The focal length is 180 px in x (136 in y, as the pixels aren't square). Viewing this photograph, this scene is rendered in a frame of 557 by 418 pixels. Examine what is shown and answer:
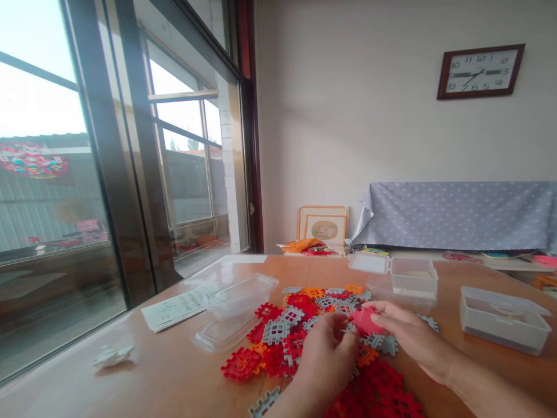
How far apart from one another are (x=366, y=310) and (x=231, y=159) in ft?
5.427

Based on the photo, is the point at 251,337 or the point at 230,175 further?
the point at 230,175

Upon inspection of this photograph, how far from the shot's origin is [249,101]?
4.782ft

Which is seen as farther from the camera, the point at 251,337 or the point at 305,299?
the point at 305,299

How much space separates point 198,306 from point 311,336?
0.396 metres

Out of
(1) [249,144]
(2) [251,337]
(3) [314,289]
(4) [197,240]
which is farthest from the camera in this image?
(4) [197,240]

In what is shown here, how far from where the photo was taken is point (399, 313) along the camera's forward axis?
0.276 m

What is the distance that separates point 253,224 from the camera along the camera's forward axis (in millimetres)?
1687

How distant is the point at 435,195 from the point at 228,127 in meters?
1.780

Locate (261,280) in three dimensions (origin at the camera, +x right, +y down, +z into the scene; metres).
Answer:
(-0.047, 0.280, 0.552)

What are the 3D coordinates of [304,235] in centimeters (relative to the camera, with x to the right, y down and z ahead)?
(25.8, 34.4, 179.7)

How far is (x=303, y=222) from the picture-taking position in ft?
5.994

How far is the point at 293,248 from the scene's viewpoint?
5.309 feet

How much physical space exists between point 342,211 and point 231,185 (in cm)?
105.6

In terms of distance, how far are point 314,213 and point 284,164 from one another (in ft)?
2.137

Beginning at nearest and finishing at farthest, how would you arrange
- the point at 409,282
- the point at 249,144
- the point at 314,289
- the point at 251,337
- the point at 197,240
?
the point at 251,337 < the point at 409,282 < the point at 314,289 < the point at 249,144 < the point at 197,240

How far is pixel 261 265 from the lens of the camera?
89.6 cm

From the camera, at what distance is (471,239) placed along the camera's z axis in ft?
4.132

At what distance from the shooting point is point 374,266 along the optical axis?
475mm

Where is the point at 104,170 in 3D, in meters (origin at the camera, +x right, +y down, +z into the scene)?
(-0.546, -0.159, 0.698)

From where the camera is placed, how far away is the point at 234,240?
184.3 centimetres

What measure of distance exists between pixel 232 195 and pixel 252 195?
0.243 meters

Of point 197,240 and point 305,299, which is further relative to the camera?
point 197,240
